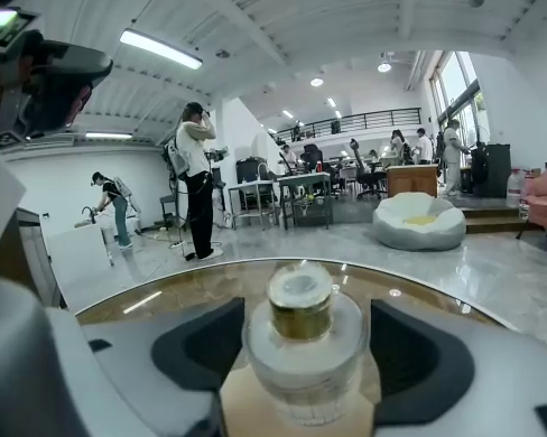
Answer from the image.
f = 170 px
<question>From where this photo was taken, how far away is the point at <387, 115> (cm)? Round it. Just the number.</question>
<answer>429</answer>
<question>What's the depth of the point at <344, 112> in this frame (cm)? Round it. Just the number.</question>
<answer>460</answer>
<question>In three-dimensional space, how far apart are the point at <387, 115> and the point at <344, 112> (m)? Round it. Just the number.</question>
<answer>1.48</answer>
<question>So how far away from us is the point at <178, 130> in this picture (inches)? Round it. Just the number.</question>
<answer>60</answer>
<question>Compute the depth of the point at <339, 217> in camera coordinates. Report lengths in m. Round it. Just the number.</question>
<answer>2.52</answer>
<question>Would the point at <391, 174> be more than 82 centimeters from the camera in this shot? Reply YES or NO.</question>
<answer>YES</answer>
